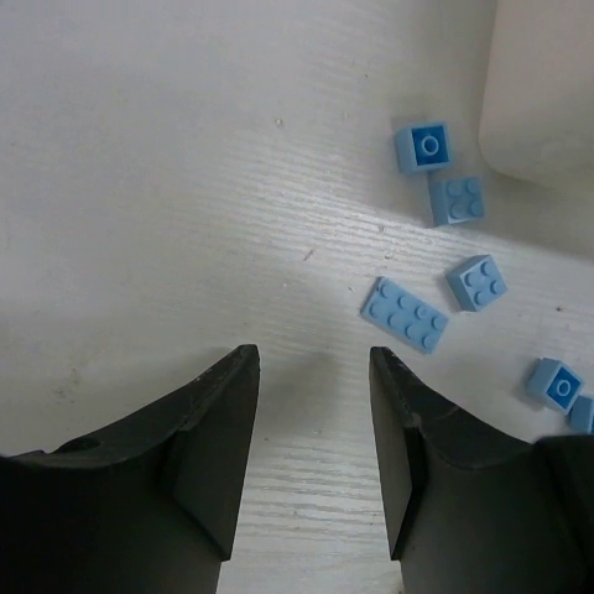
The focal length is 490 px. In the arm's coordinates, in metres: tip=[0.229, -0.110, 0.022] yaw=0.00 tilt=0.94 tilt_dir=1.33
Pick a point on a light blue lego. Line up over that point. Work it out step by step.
Light blue lego: at (399, 312)
Going straight down, the gripper lands at: (305, 351)
Offset right in the image ≈ 0.034 m
Offset up in the image ≈ 0.013 m
Image right, in the arm's axes = (cos(yaw), sin(yaw)) = (cos(0.00), sin(0.00)) = (1.000, 0.000)
Image up, in the arm's axes = (-sin(yaw), cos(yaw)) = (0.000, 1.000)
Move = offset right × image right + offset up × image up = 0.034 × (1.000, 0.000) + 0.013 × (0.000, 1.000) = (0.034, 0.013) m
Goal = tip + move = (0.229, -0.110) + (0.034, 0.013) = (0.263, -0.097) m
Distance to move = √(0.034² + 0.013²) = 0.036 m
Lined up before the move (within 0.02 m)? 0.036 ≥ 0.02, so no
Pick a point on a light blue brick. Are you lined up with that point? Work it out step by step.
Light blue brick: at (555, 383)
Going straight down, the gripper lands at: (305, 351)
Offset right in the image ≈ 0.100 m
Offset up in the image ≈ -0.016 m
Image right, in the arm's axes = (cos(yaw), sin(yaw)) = (cos(0.00), sin(0.00)) = (1.000, 0.000)
Image up, in the arm's axes = (-sin(yaw), cos(yaw)) = (0.000, 1.000)
Move = offset right × image right + offset up × image up = 0.100 × (1.000, 0.000) + (-0.016) × (0.000, 1.000) = (0.100, -0.016) m
Goal = tip + move = (0.229, -0.110) + (0.100, -0.016) = (0.329, -0.126) m
Distance to move = √(0.100² + (-0.016)²) = 0.101 m
Lined up (within 0.02 m)? 0.101 ≥ 0.02, so no
